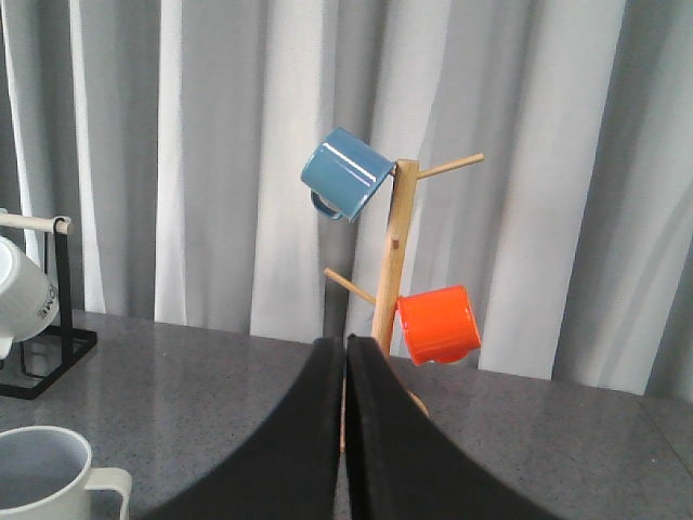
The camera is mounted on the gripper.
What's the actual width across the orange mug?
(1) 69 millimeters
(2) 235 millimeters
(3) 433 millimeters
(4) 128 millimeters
1

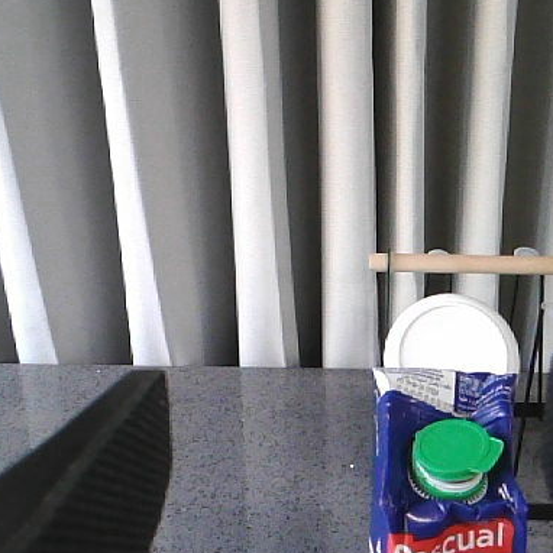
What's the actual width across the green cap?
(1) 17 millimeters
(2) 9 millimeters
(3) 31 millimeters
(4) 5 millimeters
3

